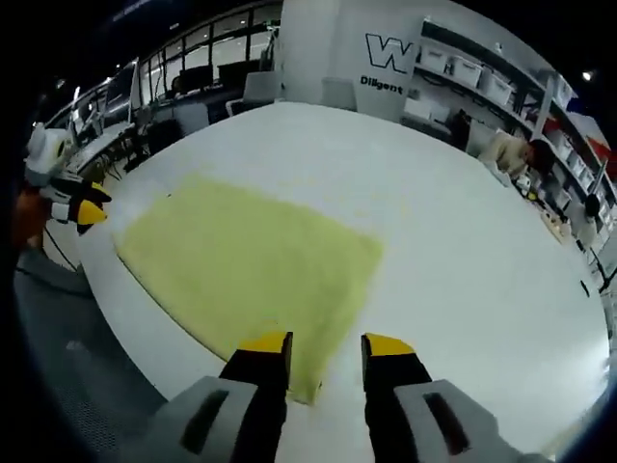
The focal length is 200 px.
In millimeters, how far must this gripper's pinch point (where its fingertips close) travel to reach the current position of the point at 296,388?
84

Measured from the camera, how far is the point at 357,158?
46.0 centimetres

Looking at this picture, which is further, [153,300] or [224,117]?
[224,117]

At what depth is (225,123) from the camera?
2.060 ft

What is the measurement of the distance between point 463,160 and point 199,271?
37.76 inches

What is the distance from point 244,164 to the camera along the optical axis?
1.294 ft

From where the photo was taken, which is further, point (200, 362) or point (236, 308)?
point (236, 308)

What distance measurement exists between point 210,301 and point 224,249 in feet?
0.241

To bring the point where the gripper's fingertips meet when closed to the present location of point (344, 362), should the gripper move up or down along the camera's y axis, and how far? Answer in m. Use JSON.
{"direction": "down", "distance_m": 0.058}

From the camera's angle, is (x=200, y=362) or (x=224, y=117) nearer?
(x=200, y=362)

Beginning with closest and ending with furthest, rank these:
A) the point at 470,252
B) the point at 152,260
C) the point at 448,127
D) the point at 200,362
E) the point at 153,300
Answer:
the point at 200,362
the point at 153,300
the point at 152,260
the point at 470,252
the point at 448,127

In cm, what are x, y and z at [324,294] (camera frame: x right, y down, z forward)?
(0.4, 5.7, 21.5)

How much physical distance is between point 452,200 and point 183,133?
8.635 ft

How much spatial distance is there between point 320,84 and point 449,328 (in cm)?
262.1

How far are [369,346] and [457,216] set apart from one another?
386 mm

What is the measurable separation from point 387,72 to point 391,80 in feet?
0.385

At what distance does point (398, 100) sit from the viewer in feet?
6.317

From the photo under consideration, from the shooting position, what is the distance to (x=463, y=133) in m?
1.417

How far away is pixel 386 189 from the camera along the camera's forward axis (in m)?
0.377

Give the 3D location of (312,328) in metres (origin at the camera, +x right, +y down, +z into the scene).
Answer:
(-0.008, 0.085, 0.189)

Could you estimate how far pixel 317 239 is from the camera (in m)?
0.267

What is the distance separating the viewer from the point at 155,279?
0.644 ft

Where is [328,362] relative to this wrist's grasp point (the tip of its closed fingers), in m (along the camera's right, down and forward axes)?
(-0.004, 0.057, 0.039)

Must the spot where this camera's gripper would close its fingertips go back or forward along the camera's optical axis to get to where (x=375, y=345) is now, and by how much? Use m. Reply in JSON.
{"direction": "back", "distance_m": 0.039}

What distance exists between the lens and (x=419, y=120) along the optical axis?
1528 millimetres

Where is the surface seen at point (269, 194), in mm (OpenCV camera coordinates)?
(-86, -80, 326)

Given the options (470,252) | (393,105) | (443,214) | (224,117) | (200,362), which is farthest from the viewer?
(393,105)
